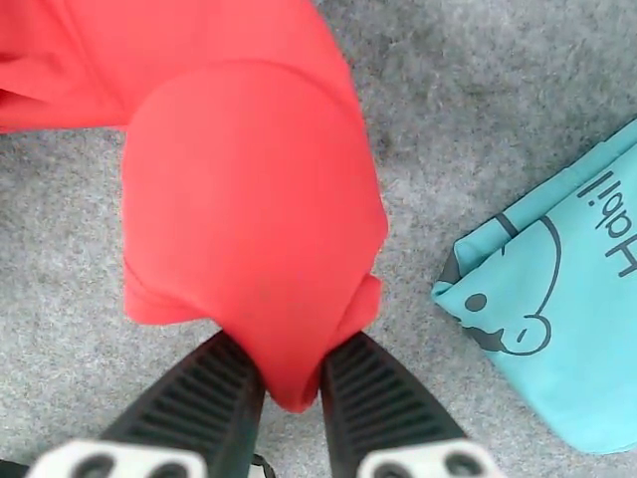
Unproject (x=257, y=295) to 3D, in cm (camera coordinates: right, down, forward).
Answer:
(-1.4, 1.4, 10.8)

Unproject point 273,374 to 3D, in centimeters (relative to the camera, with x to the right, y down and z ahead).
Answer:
(-1.1, 3.5, 11.3)

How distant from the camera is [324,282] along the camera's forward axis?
108 mm

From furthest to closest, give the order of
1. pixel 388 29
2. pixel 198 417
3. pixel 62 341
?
pixel 62 341, pixel 388 29, pixel 198 417

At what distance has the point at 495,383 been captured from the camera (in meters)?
0.274

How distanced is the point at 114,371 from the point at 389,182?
0.626 feet

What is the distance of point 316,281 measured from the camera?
0.354 ft

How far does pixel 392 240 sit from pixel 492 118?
0.262 ft

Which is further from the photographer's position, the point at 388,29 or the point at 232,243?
the point at 388,29

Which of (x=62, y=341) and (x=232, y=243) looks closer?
(x=232, y=243)

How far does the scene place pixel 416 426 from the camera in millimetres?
84

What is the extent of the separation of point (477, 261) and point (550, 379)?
3.06 inches

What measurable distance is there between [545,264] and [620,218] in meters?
0.042

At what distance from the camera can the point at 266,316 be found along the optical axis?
10.9 centimetres

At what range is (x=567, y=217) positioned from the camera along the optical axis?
0.221 meters

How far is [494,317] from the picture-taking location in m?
0.232

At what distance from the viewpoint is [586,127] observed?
231 mm

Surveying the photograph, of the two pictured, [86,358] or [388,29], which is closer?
[388,29]

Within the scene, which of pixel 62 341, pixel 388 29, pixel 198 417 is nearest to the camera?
pixel 198 417

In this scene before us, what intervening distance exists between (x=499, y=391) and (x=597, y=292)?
0.087 m

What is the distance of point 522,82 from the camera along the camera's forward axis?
224 mm

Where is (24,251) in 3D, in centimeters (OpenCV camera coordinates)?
(-15.5, 0.9, 24.1)

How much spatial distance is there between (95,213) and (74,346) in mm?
80
